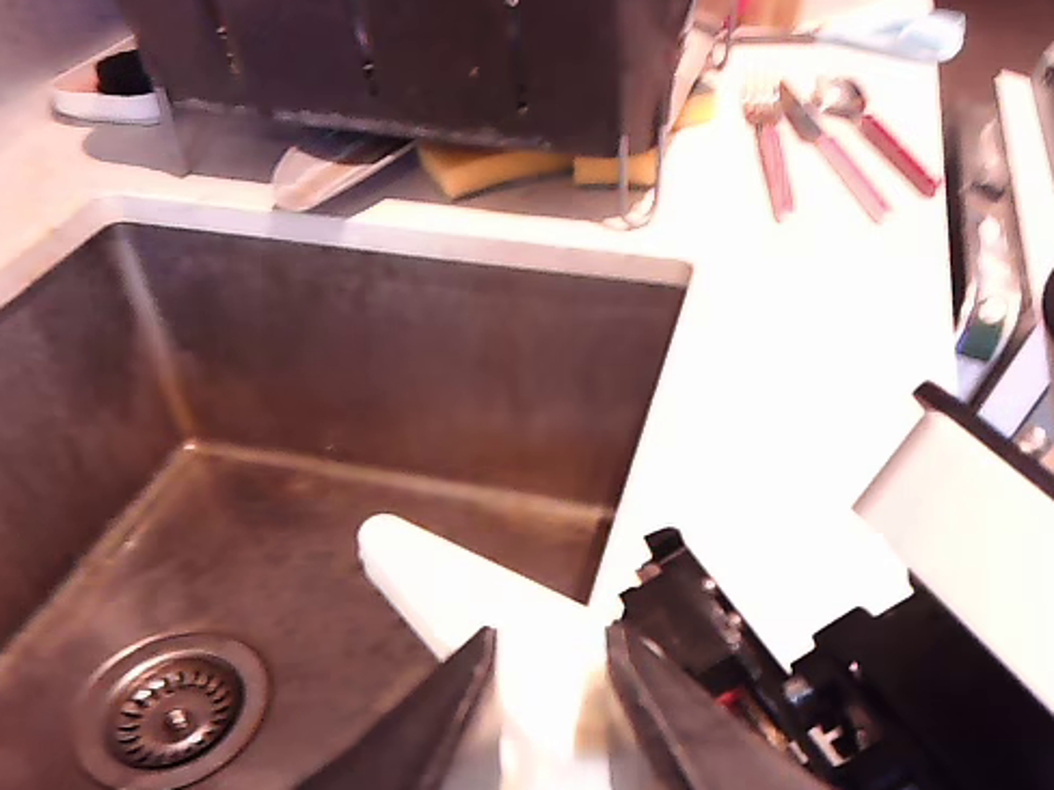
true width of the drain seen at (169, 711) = 0.112 m
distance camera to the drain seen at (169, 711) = 0.591 m
